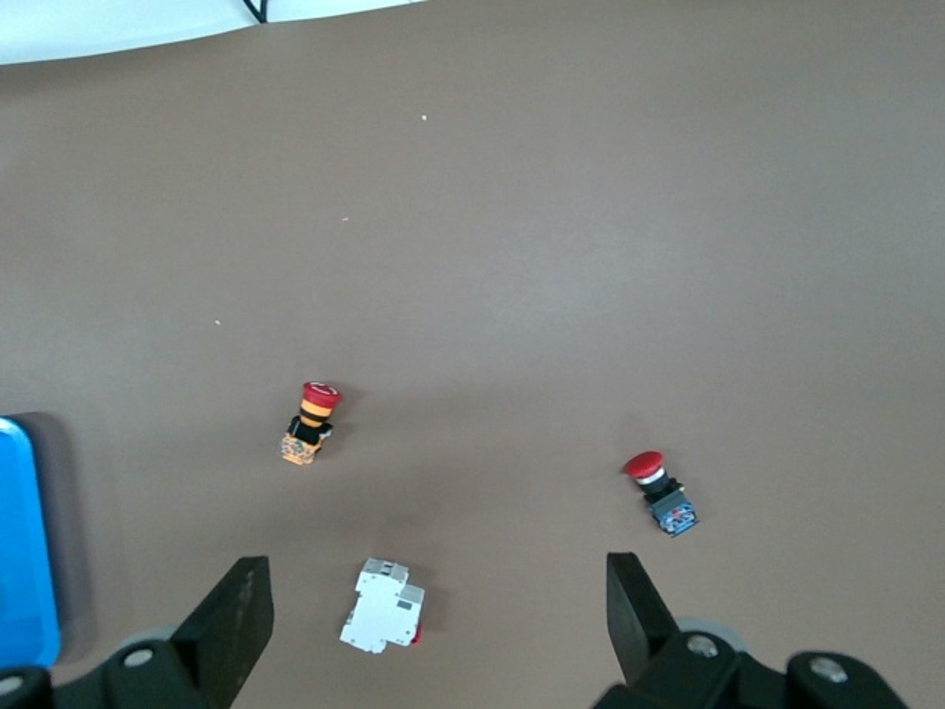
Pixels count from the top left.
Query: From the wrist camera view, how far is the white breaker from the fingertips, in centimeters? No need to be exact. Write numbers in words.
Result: forty-four centimetres
